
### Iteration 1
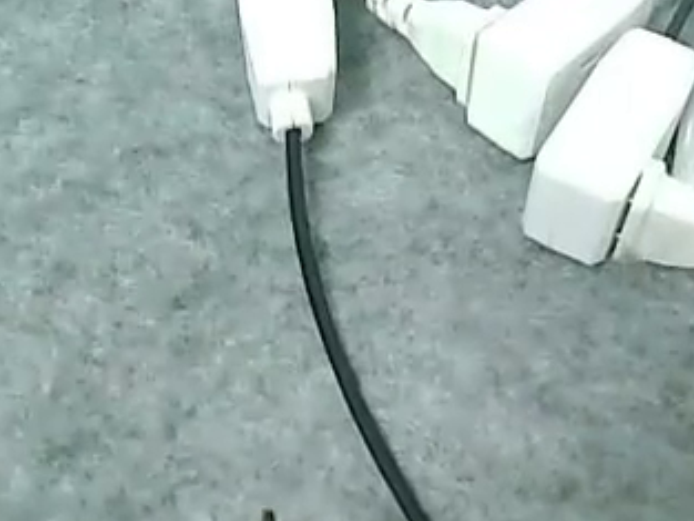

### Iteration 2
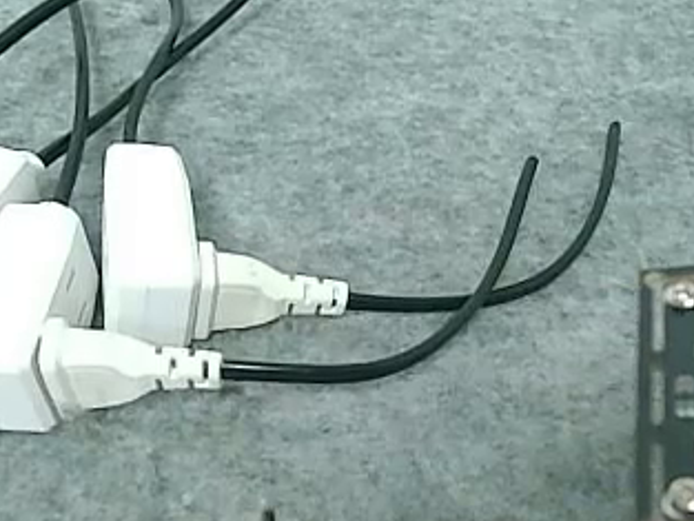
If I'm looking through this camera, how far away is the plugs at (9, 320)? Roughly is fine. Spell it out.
one hundred seventy-nine millimetres
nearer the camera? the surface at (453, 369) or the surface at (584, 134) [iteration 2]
the surface at (453, 369)
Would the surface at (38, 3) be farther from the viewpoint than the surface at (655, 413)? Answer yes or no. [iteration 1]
yes
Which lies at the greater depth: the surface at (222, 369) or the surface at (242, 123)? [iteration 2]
the surface at (242, 123)
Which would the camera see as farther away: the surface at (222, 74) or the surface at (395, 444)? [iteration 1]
the surface at (222, 74)
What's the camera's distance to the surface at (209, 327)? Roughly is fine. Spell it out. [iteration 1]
one hundred eighty-nine millimetres
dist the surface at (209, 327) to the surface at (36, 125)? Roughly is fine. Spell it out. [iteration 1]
fifty-six millimetres
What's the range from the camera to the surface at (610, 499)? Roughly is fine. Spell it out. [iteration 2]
one hundred eighty-five millimetres
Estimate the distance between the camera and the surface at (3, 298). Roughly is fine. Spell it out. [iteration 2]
one hundred eighty-one millimetres
